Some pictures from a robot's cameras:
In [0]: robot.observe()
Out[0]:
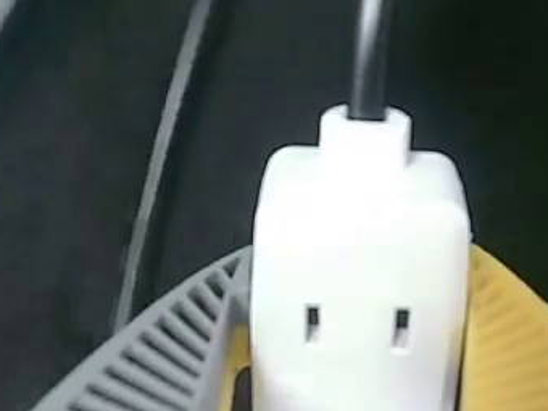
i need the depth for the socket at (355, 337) about 11.1 centimetres
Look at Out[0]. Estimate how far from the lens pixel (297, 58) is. about 15.4 centimetres
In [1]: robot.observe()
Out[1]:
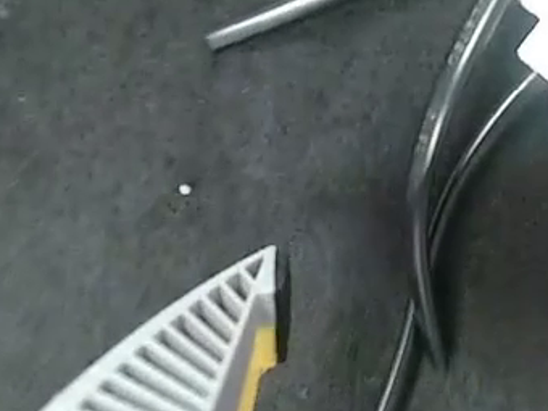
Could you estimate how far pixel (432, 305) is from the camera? about 14.1 centimetres
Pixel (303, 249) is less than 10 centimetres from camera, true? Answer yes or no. no
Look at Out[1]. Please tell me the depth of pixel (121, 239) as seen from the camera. about 15.8 centimetres
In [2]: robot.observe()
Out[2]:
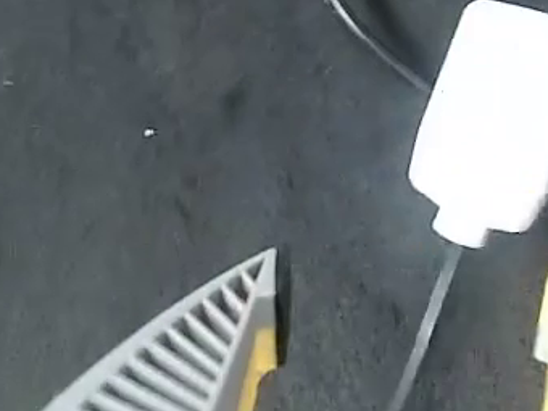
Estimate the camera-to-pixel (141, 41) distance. about 22.5 centimetres
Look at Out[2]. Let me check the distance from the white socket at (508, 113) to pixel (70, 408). about 9.8 centimetres
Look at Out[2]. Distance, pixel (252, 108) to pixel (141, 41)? about 4.2 centimetres
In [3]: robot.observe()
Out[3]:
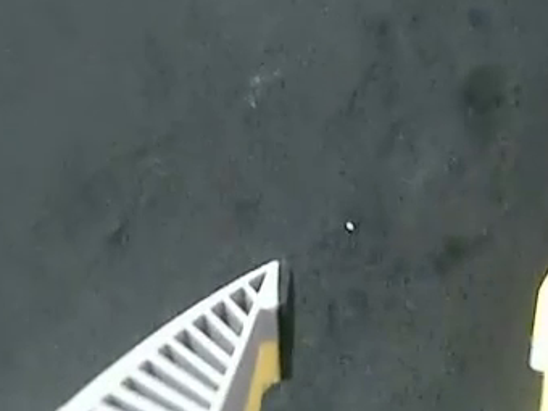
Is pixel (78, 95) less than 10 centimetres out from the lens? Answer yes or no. no
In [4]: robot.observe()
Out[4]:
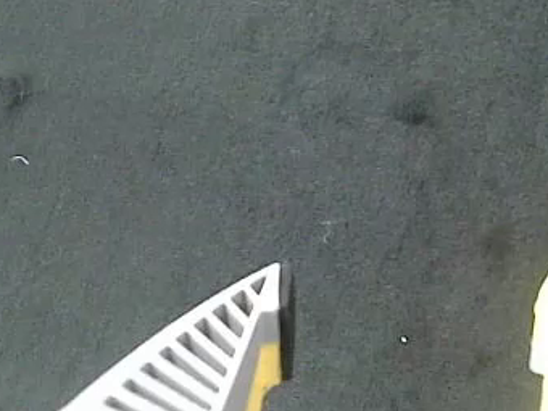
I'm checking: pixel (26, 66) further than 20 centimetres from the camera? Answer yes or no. yes
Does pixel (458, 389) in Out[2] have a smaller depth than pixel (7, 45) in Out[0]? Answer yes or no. no
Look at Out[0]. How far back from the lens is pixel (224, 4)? about 15.0 centimetres
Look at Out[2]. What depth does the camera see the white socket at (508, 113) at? about 14.5 centimetres
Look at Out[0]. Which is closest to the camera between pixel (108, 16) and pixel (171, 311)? pixel (171, 311)
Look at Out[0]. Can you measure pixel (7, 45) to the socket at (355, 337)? about 9.5 centimetres
